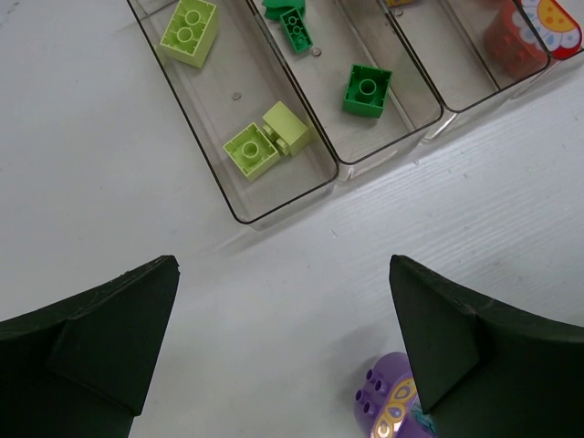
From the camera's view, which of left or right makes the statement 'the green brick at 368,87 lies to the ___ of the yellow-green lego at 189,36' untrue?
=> left
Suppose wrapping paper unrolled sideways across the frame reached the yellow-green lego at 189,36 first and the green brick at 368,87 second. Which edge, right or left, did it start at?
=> left
